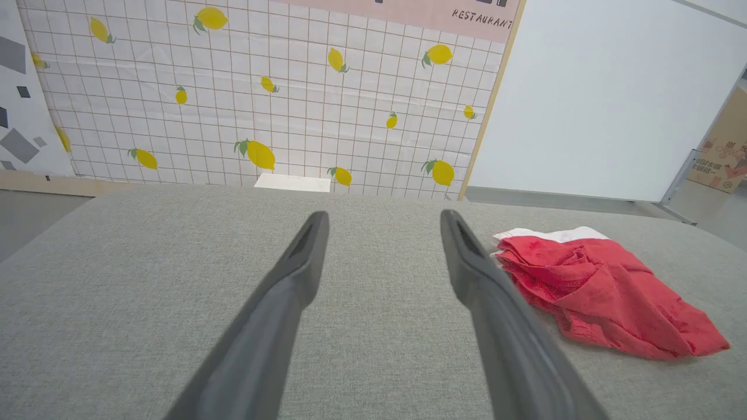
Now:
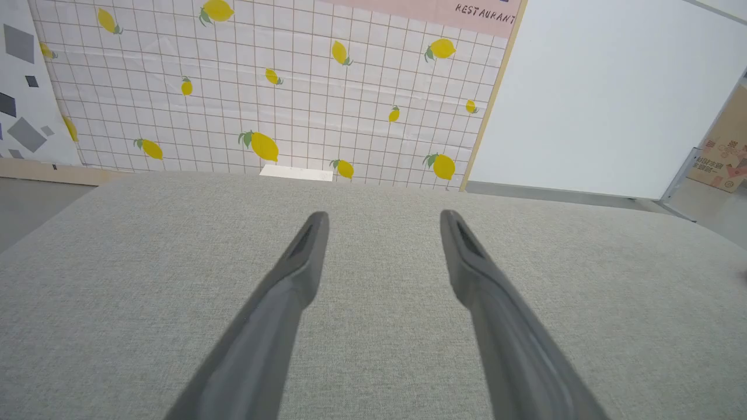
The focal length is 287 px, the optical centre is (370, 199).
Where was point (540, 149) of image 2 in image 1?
[539, 153]
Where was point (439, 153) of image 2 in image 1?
[438, 159]
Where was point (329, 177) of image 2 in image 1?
[327, 185]
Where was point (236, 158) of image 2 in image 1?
[232, 167]
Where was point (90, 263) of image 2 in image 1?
[74, 288]
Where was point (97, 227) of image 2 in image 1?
[83, 247]
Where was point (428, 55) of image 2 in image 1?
[425, 61]
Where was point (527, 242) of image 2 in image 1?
hidden
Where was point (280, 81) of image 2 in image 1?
[276, 89]
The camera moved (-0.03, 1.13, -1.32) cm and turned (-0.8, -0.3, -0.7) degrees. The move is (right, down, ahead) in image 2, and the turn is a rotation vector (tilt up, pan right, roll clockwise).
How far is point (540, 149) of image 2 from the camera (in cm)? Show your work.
Same point in image 1: (539, 153)
Lens distortion: small
Without the rotation = (539, 153) rotated by (0.8, 0.3, 0.7) degrees = (542, 151)
Disparity in x = 542 - 540 = 2 px, too small to triangulate
Estimated depth ≈ 116.0 cm
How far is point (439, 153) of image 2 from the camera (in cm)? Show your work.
Same point in image 1: (438, 159)
Lens distortion: small
Without the rotation = (438, 159) rotated by (0.8, 0.3, 0.7) degrees = (440, 156)
Disparity in y = 156 - 153 = 3 px, too small to triangulate
Estimated depth ≈ 95.2 cm
